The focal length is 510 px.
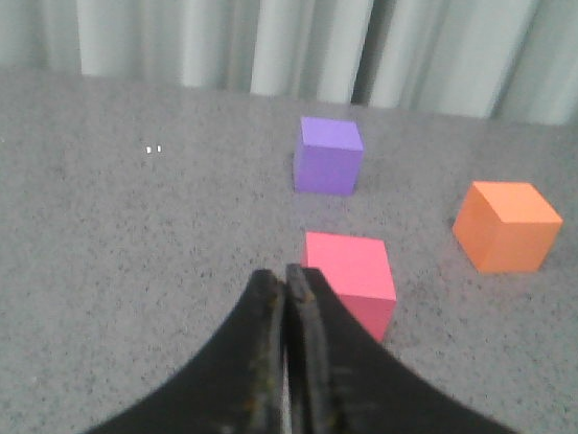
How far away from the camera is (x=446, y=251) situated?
1.606 feet

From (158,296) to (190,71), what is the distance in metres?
0.398

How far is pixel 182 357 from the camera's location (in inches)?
14.13

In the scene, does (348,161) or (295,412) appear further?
(348,161)

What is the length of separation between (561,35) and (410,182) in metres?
0.348

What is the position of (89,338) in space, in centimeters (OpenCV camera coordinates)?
(-13.8, 8.3, 36.1)

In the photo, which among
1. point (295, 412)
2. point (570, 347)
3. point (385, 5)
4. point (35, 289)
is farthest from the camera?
point (385, 5)

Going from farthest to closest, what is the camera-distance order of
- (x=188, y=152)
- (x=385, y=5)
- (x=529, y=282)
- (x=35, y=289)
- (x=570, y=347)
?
(x=385, y=5) → (x=188, y=152) → (x=529, y=282) → (x=570, y=347) → (x=35, y=289)

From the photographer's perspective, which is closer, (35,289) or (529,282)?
(35,289)

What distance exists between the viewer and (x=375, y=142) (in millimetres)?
640

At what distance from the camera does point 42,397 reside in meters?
0.323

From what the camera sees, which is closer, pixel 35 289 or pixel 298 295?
pixel 298 295

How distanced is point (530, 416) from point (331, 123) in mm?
316

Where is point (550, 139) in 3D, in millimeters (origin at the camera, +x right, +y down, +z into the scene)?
(361, -107, 713)

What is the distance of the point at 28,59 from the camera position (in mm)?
686

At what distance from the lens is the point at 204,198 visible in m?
0.501

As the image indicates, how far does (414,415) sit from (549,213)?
44.4cm

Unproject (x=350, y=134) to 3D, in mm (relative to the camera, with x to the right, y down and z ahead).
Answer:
(64, -85, 525)

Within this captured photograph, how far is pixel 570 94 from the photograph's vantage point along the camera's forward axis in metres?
0.743

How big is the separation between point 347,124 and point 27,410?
379 mm

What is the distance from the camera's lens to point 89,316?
1.229 ft

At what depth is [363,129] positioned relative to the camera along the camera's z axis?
664 mm
